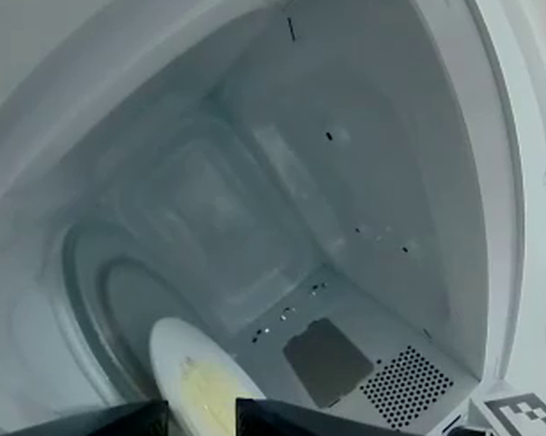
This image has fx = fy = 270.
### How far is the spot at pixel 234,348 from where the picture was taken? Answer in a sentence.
The estimated depth of the spot at pixel 234,348 from the camera is 33.8 cm.

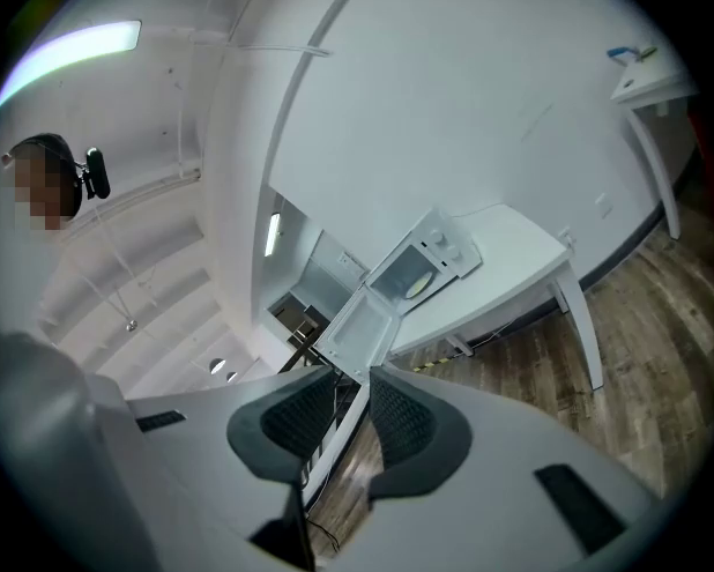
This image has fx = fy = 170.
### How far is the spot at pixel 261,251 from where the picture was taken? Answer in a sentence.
The estimated depth of the spot at pixel 261,251 from the camera is 207.6 cm.

